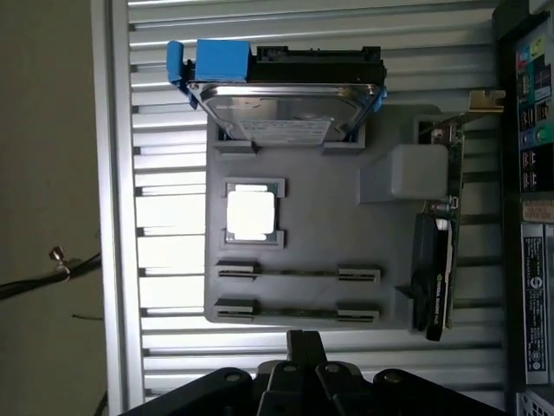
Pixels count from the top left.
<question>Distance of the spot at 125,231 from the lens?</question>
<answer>13.2 inches.</answer>
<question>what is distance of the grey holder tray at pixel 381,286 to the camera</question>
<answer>12.4 inches.</answer>
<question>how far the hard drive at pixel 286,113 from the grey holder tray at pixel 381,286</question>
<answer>7.6 inches.</answer>
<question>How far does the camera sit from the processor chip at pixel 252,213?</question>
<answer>12.1 inches.</answer>
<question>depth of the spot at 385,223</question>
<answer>12.4 inches.</answer>
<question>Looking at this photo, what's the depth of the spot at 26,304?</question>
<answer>50.9 inches.</answer>
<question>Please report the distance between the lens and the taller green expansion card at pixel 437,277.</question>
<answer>9.5 inches.</answer>
